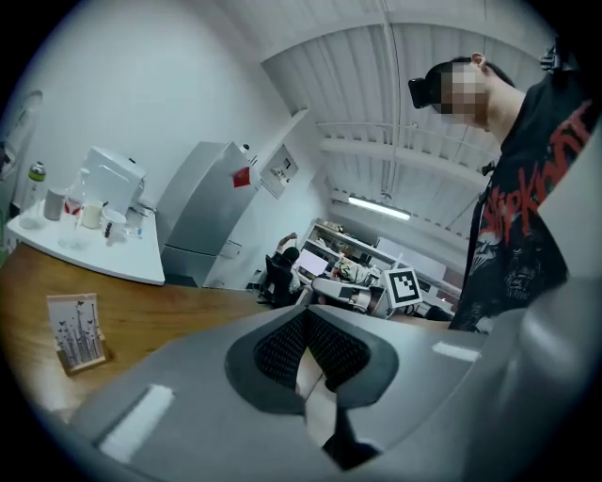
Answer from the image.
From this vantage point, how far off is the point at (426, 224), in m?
2.539
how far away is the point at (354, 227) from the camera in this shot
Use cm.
386.3
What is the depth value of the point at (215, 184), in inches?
35.4
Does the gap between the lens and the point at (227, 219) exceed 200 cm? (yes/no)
No.
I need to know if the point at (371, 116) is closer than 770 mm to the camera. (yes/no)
No.
